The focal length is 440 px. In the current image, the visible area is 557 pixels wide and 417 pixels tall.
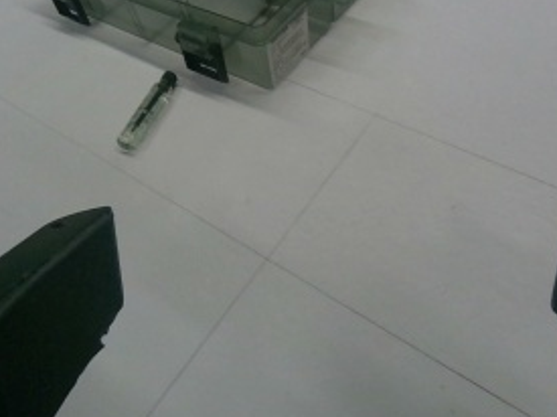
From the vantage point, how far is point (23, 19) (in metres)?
0.306

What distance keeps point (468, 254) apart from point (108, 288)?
14.2cm

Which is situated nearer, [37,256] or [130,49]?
[37,256]

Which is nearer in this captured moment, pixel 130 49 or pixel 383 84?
pixel 383 84

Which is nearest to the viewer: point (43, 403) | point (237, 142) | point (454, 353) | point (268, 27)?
point (43, 403)

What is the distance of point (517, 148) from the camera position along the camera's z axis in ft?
0.652

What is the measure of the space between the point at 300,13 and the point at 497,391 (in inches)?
7.31

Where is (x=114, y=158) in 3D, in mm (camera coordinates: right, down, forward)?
(-83, -25, 227)

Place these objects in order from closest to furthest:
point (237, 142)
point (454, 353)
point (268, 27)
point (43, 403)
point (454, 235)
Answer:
point (43, 403), point (454, 353), point (454, 235), point (268, 27), point (237, 142)

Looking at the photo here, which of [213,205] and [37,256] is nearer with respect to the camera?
[37,256]

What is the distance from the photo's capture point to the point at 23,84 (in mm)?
268

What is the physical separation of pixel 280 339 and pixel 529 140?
14.5 centimetres

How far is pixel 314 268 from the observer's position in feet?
0.595

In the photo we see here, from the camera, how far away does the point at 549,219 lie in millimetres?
179

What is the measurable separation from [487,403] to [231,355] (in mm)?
91

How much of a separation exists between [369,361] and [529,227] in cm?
8.7

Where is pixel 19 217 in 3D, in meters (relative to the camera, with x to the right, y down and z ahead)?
(-0.124, 0.004, 0.215)

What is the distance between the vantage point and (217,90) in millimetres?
243

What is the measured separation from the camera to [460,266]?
0.570 ft

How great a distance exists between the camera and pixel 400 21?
0.254m

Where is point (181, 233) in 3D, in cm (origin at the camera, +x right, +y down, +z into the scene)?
(-4.3, 1.1, 19.8)

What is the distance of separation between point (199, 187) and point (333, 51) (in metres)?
0.111

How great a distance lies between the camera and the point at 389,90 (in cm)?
22.7
